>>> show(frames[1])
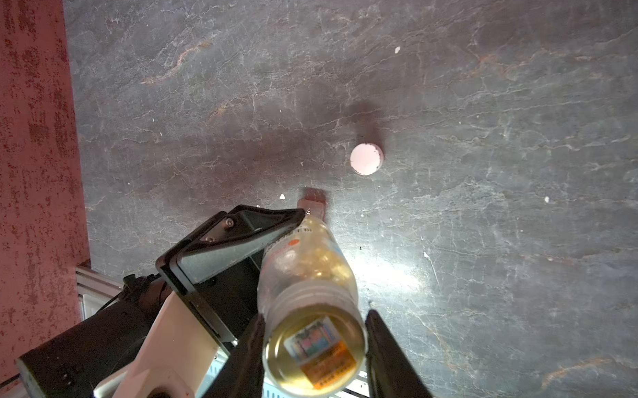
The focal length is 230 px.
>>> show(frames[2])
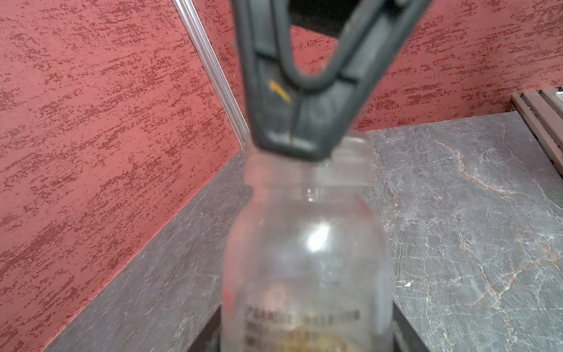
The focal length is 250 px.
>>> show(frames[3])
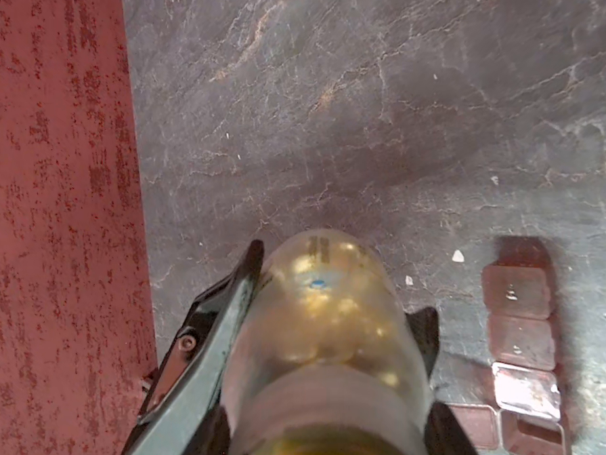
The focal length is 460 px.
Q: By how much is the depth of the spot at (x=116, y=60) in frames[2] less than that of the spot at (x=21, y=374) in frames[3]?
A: 4.2 inches
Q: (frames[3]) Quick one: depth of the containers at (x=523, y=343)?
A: 11.1 inches
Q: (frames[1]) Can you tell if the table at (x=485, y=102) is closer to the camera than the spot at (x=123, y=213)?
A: Yes
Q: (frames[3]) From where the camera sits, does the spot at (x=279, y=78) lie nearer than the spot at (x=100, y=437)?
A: Yes
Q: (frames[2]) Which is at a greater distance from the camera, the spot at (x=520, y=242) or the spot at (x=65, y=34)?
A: The spot at (x=65, y=34)
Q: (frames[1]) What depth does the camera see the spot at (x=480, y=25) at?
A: 10.2 inches
